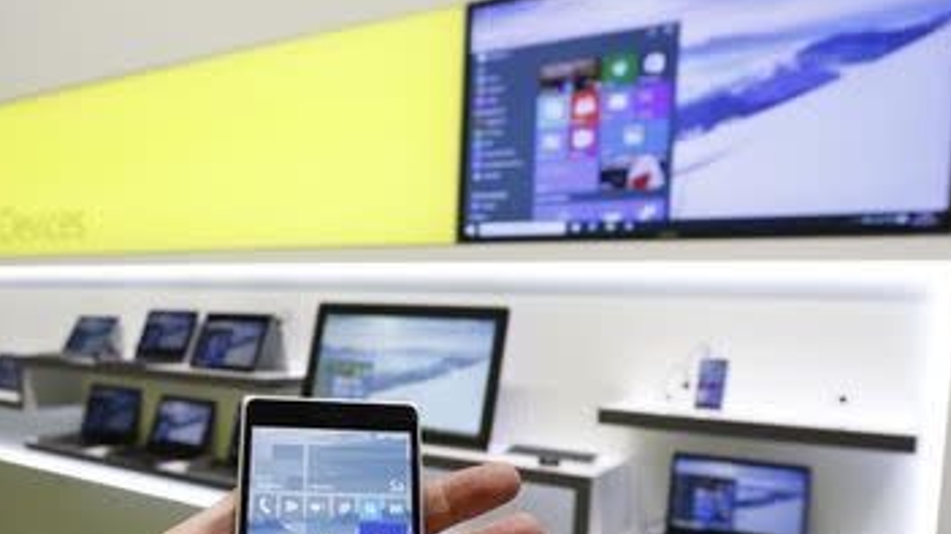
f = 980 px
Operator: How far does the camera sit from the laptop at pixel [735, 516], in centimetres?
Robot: 243.6
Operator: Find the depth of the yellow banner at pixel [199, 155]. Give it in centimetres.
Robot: 347.9
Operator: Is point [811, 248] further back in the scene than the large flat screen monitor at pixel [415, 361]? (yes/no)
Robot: no
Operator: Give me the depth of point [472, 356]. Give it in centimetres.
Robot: 279.7
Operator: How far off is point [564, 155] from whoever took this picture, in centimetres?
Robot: 261.7
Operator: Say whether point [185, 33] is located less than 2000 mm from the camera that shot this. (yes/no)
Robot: no
